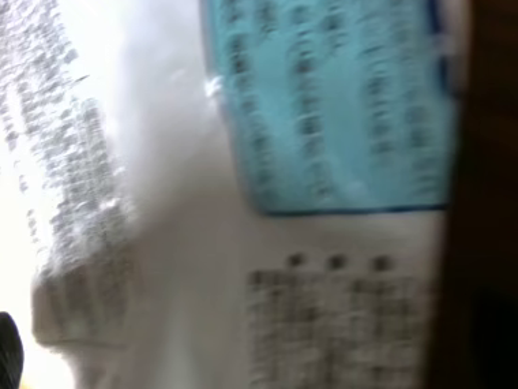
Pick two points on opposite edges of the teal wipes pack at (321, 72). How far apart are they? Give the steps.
True span ≈ 3.4 cm
Edge pixels: (218, 76), (448, 68)
Span in pixels = √((448 - 218)² + (76 - 68)²) = 230 px
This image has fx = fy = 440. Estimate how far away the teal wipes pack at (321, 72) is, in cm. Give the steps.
Depth = focal length × true span / span in pixels = 440 × 3.4 / 230 = 6.5 cm
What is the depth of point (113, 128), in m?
0.082
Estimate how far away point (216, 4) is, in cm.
6.9
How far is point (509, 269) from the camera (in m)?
0.095
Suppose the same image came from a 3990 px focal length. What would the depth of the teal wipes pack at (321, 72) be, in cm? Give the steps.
Depth = focal length × true span / span in pixels = 3990 × 3.4 / 230 = 59.0 cm
